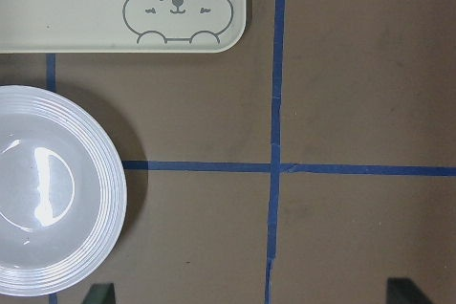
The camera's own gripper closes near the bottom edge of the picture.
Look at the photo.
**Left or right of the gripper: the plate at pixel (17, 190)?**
I'd say left.

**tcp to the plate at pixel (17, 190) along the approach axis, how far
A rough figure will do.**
33 centimeters.

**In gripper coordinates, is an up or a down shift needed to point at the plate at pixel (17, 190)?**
The gripper should go down.

